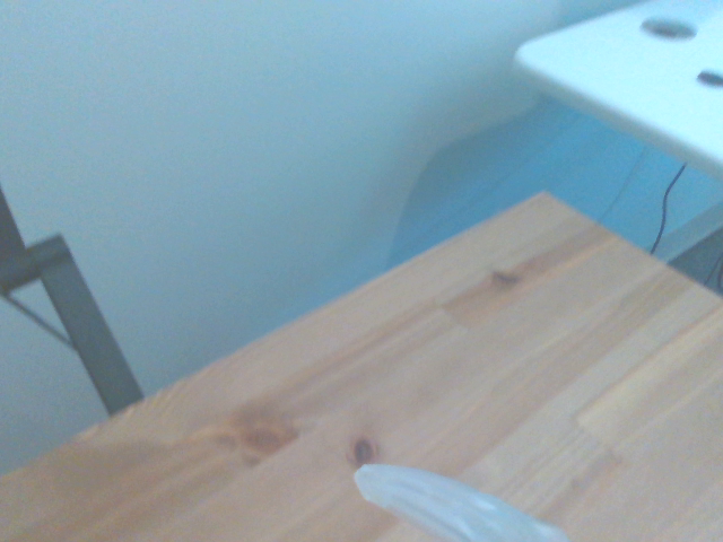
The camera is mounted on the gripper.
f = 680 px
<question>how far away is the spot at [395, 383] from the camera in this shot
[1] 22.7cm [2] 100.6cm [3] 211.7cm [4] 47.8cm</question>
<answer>4</answer>
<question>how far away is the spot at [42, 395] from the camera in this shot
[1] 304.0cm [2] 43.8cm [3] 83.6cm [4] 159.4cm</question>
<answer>3</answer>
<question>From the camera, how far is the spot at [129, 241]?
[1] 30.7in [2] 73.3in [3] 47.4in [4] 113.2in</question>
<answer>1</answer>
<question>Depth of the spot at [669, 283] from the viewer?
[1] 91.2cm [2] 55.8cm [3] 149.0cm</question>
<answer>2</answer>
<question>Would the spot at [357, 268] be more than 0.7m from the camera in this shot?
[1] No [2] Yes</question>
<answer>2</answer>
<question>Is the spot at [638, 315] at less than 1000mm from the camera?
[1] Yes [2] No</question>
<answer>1</answer>
